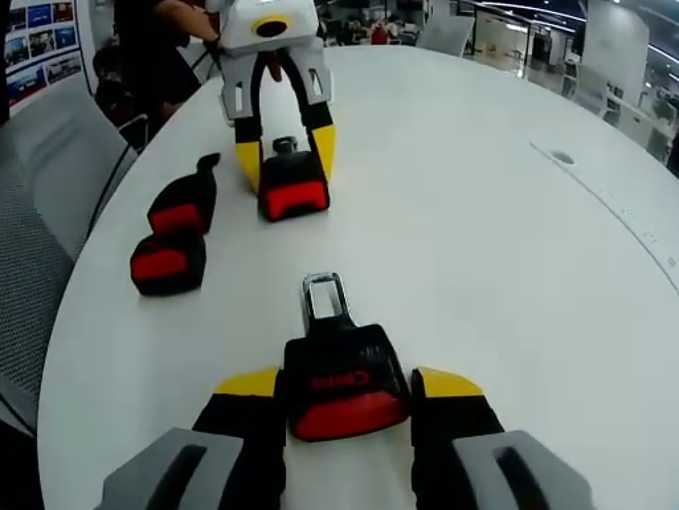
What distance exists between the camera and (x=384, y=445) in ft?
0.33

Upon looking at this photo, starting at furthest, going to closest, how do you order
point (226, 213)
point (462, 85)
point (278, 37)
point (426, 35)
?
point (426, 35) → point (462, 85) → point (226, 213) → point (278, 37)

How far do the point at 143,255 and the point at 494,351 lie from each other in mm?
215

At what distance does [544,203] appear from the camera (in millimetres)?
213

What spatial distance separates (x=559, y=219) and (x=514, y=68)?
6.22 metres

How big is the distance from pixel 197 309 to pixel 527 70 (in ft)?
21.11

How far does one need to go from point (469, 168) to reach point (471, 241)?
11.4cm

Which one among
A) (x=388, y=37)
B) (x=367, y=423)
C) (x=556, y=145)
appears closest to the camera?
(x=367, y=423)

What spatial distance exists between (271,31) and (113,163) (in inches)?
13.70

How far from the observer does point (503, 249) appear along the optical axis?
0.17 m

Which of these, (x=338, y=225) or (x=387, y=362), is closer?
(x=387, y=362)

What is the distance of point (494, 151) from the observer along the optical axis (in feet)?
0.95

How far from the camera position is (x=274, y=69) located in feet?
0.79

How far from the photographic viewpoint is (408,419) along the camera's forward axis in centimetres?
10.7

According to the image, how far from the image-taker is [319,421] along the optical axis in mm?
95

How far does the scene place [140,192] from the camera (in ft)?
0.90

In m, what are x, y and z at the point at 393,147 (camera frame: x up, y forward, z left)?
(0.119, 0.292, -0.061)

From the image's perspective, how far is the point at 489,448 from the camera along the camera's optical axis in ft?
0.17

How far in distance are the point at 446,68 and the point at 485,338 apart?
904mm

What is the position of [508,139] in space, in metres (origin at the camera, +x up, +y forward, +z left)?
(0.161, 0.319, -0.239)

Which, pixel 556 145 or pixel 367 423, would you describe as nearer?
pixel 367 423

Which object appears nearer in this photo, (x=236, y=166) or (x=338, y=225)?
(x=338, y=225)

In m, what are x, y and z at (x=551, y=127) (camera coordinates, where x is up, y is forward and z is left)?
(0.241, 0.381, -0.406)
